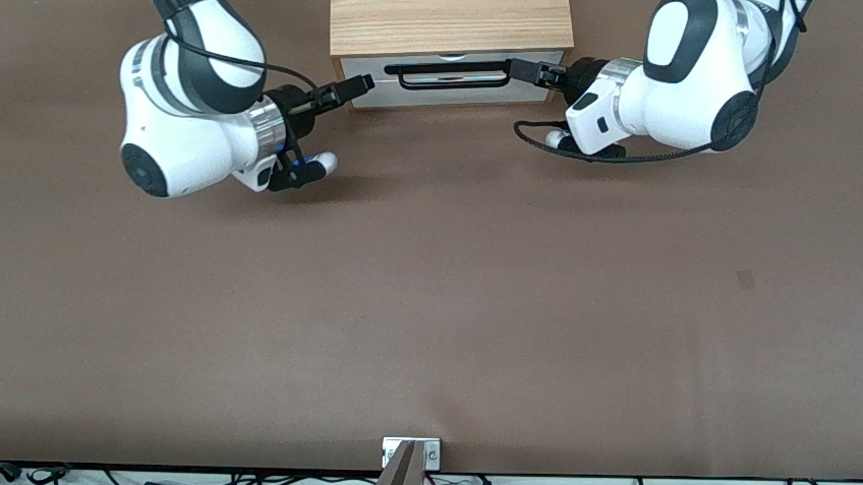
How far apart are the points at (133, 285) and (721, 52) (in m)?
0.900
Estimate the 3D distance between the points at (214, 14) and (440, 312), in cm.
58.5
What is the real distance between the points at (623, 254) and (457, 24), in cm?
45.3
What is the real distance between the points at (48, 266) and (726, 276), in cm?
107.6
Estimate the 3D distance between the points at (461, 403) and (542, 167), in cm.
39.6
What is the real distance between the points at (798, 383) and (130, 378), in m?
1.005
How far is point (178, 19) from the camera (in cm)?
64.5
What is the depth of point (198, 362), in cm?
101.0
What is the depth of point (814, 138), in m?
1.125
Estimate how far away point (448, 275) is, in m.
1.052
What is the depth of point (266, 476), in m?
0.957
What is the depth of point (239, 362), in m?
1.010
